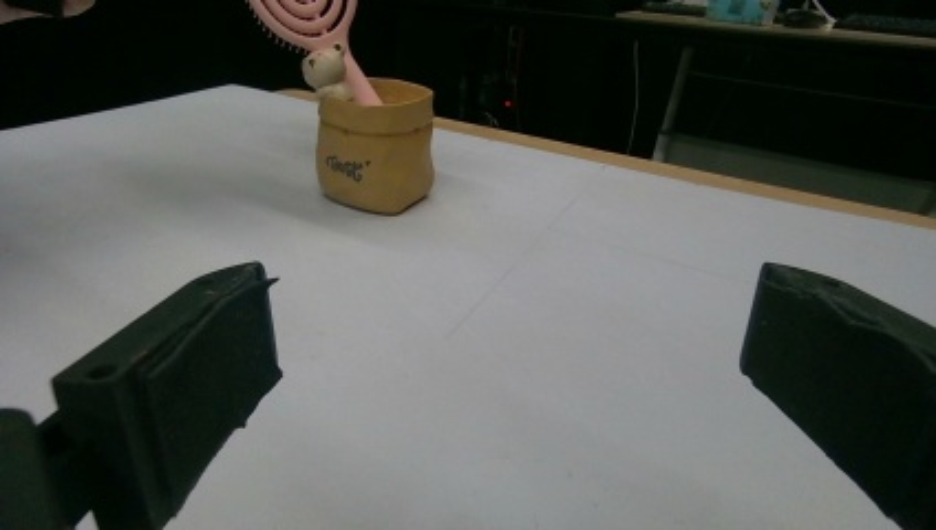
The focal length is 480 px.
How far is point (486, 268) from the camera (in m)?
0.281
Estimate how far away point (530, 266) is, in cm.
28.6
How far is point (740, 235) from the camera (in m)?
0.326
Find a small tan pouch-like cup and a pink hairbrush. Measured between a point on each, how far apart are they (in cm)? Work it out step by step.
Small tan pouch-like cup: at (376, 171), depth ≈ 31.5 cm
Pink hairbrush: at (310, 23), depth ≈ 30.1 cm
Offset across the image ≈ 9.9 cm
Depth offset = 31.5 - 30.1 = 1.4 cm
Distance = sqrt(offset across the image^2 + depth offset^2) = sqrt(9.9^2 + 1.4^2) = 10.0 cm
